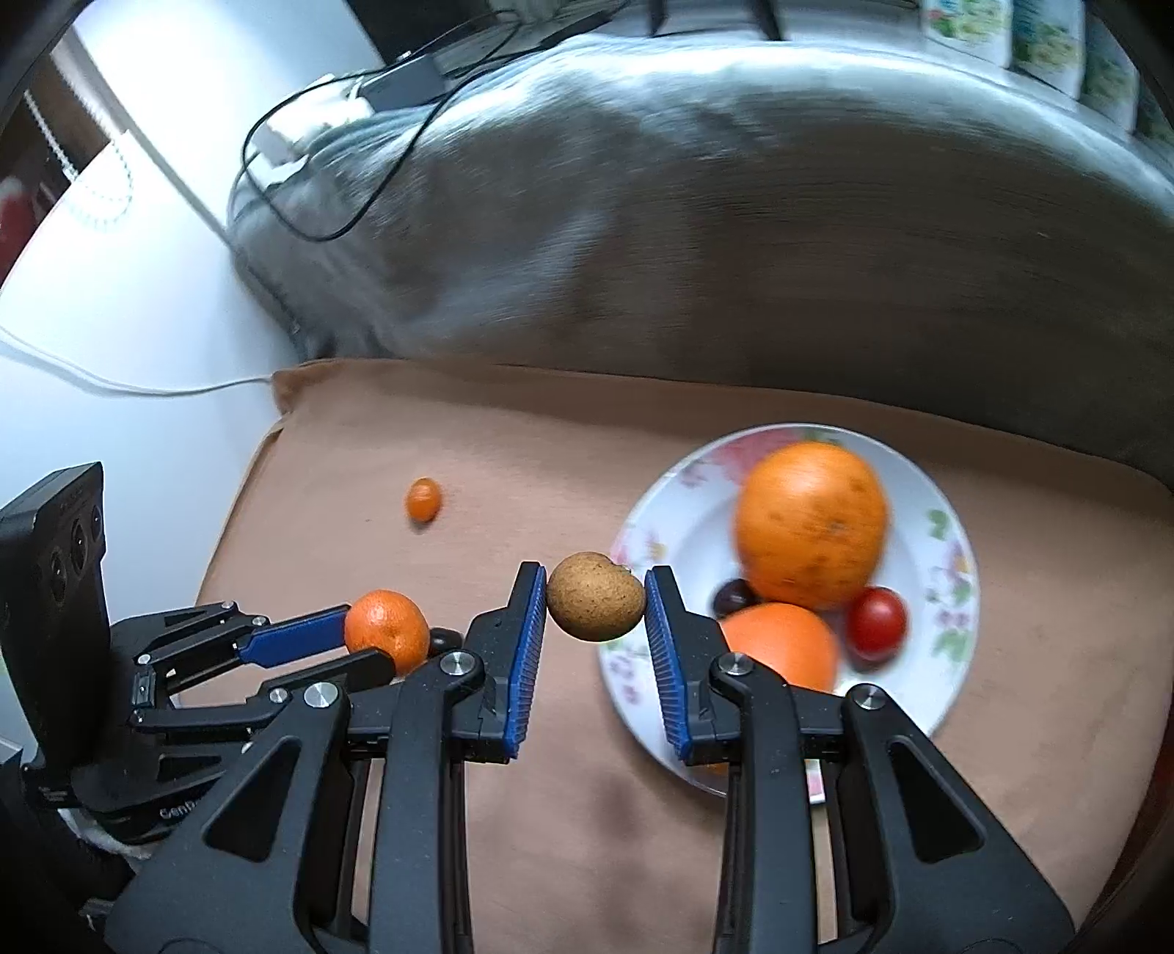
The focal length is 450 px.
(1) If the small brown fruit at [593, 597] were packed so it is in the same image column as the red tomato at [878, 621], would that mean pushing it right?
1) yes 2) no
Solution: 1)
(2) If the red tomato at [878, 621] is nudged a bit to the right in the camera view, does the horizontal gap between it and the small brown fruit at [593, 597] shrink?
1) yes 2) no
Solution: 2)
